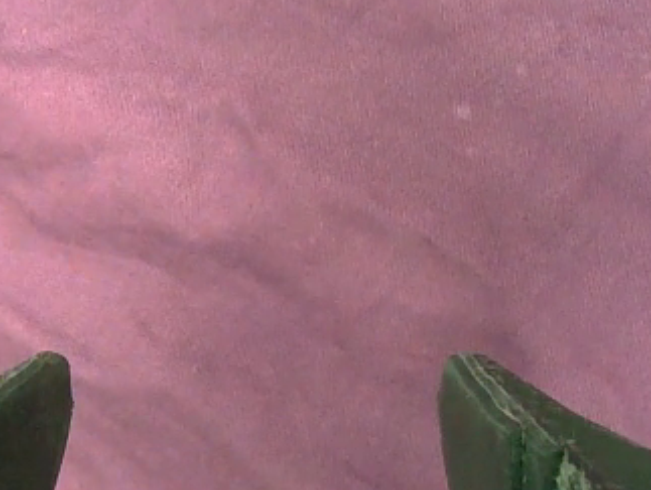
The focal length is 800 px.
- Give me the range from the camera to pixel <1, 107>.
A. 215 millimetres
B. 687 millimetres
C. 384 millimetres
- A
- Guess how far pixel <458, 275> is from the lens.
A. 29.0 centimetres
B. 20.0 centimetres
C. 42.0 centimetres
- B
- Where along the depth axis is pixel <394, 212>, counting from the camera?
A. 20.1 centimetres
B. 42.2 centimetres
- A
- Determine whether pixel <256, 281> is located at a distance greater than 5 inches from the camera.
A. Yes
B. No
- A
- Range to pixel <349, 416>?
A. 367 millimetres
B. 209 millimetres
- B
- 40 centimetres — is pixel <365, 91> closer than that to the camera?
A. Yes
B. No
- A
